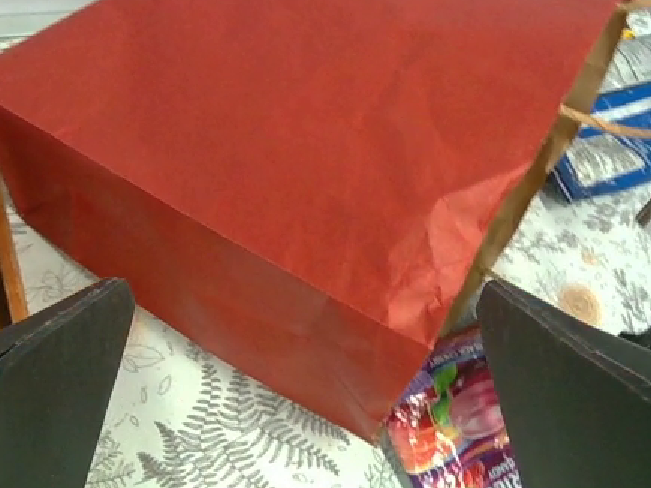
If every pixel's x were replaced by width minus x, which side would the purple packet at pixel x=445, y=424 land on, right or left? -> left
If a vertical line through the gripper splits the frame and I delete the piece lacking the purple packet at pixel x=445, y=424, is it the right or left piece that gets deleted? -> left
